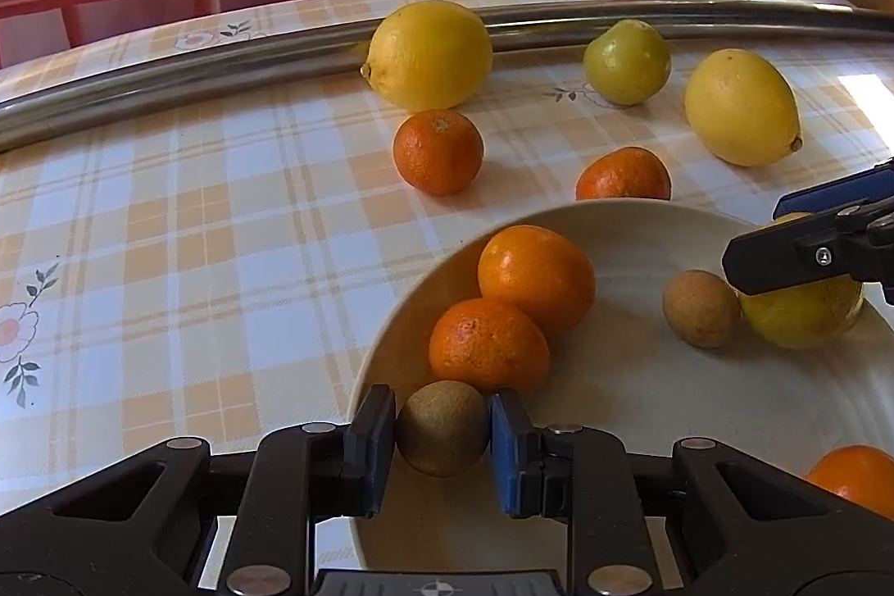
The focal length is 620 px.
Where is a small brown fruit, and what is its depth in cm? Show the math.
Pixel: (442, 429)
Opposite edges: (443, 380), (443, 477)
Span in the image = 477 - 380 = 97 px
Actual span ≈ 2.3 cm
Distance from the camera = focal length · actual span / span in the image = 620 · 2.3 / 97 = 14.7 cm
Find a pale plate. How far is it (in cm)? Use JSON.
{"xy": [885, 357], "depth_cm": 17.8}
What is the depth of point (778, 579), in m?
0.055
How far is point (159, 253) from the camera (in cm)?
23.7
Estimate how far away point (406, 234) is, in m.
0.248
